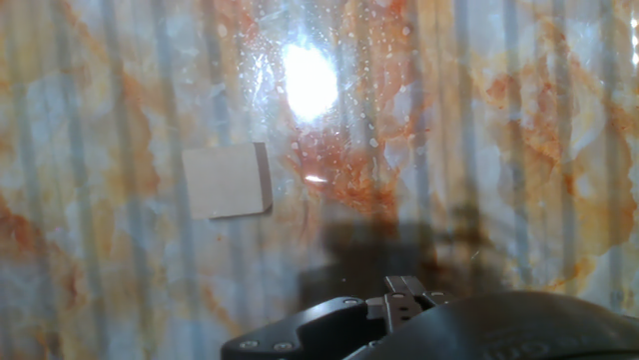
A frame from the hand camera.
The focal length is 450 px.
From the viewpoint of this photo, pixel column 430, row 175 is forty-two centimetres away.
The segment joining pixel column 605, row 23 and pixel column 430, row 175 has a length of twenty-one centimetres.
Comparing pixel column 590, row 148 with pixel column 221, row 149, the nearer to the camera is pixel column 221, row 149.
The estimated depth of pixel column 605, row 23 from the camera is forty-two centimetres.
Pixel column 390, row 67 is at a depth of forty-two centimetres.
